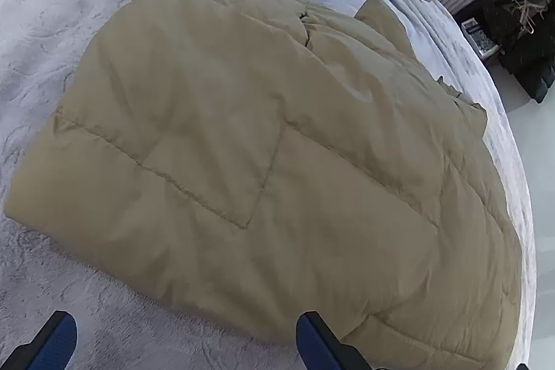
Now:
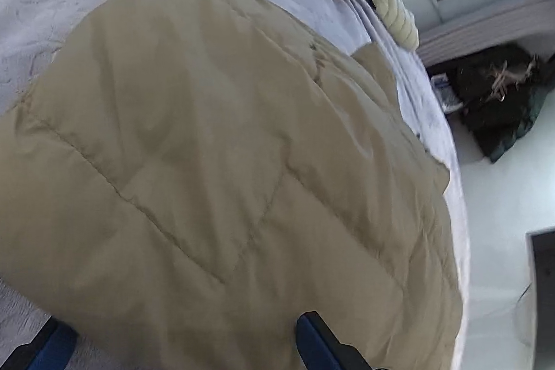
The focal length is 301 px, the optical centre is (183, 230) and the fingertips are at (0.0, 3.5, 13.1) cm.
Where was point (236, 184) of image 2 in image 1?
[240, 143]
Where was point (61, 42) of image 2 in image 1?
[79, 61]
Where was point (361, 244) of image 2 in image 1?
[376, 181]
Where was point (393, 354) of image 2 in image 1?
[435, 289]
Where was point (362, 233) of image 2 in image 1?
[373, 169]
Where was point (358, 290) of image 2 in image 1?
[382, 226]
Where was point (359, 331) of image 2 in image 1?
[386, 266]
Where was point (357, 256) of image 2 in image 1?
[372, 192]
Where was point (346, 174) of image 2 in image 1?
[343, 117]
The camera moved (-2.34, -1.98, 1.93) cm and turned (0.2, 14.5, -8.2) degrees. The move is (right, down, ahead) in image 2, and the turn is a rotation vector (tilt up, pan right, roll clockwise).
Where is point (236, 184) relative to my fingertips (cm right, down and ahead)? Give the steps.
Same point in image 1: (240, 143)
Lens distortion: small
Corrected for the turn = (240, 143) rotated by (-0.2, -14.5, 8.2) degrees = (175, 149)
Parallax in x = 175 - 236 = -61 px
Pixels from centre = 175 - 183 = -8 px
Depth = (focal length · move right - pixels from centre · move ahead) / parallax = (301 · (-2.34) - (-8) · 1.93) / (-61) = (-704.34 - (-15.44)) / (-61) = -688.9 / (-61) = 11.3 cm
Right of the camera = (x - centre x) · depth / focal length = (236 - 183) · 11.3 / 301 = 2.0 cm
Down from the camera = (y - centre y) · depth / focal length = (184 - 230) · 11.3 / 301 = -1.7 cm
From the fingertips = (right, down, depth) - fingertips = (2.0, -1.7, 11.3) - (0.0, 3.5, 13.1) = (2.0, -5.2, -1.8) cm
Would the fingertips close on that exact spot? no
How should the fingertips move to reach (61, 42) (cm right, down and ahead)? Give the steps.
Same point in image 1: (79, 61)
Lens distortion: too large to triangulate
Estimated depth ≈ 13.7 cm
Right of the camera ≈ -7.0 cm
Down from the camera ≈ -10.8 cm
From the fingertips = (right, down, depth) - fingertips = (-7.0, -10.8, 13.7) - (0.0, 3.5, 13.1) = (-7.0, -14.3, 0.6) cm
Would the fingertips close on that exact spot? no
